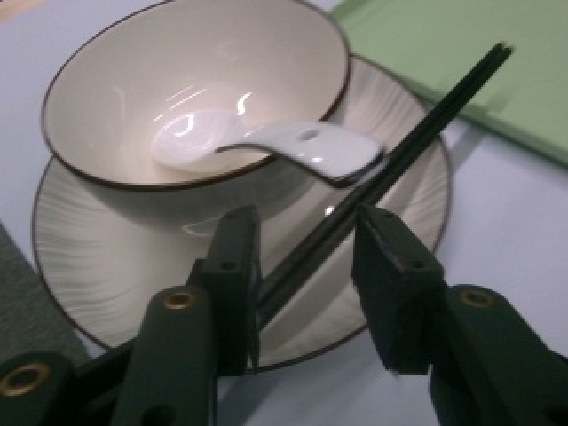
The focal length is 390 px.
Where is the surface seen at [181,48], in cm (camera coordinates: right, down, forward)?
(-4.9, -7.8, 18.0)

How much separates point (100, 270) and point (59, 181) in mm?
49

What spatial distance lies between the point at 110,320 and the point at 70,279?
0.026m

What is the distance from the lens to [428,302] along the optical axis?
0.074 metres

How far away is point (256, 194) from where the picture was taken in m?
0.123

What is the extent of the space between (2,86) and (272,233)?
244mm

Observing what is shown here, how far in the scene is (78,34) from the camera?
0.298 meters

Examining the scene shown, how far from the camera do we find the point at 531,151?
202 millimetres

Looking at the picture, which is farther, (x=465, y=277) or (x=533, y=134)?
(x=533, y=134)

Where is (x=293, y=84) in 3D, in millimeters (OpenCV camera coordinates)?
(4, -58, 173)

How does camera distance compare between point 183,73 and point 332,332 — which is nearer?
point 332,332

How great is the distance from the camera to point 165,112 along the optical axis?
0.185 meters

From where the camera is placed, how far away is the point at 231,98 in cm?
18.9

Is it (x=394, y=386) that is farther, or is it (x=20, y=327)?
(x=20, y=327)

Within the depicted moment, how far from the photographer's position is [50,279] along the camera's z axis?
15.0 cm

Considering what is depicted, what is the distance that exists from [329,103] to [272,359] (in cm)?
9.6

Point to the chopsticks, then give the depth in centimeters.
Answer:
(426, 134), 16.2 centimeters

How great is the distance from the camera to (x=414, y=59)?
0.805ft
